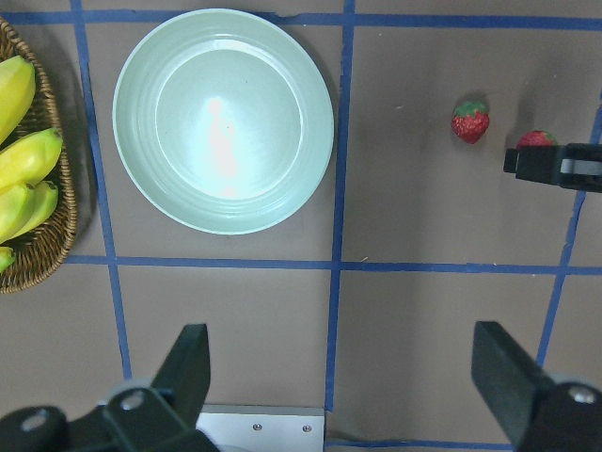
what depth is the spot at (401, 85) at around 40.2 cm
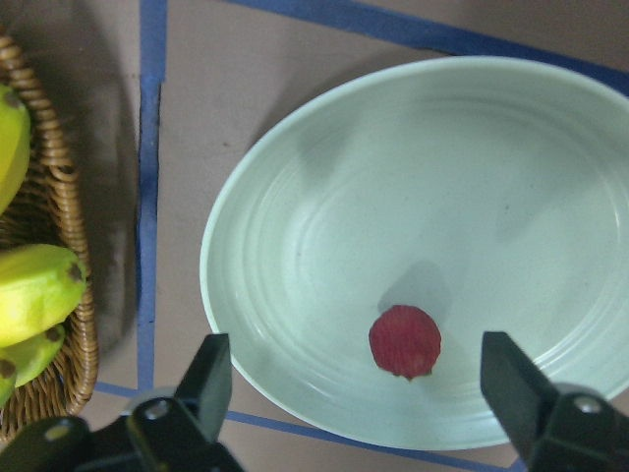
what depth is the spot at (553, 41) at around 15.5 cm
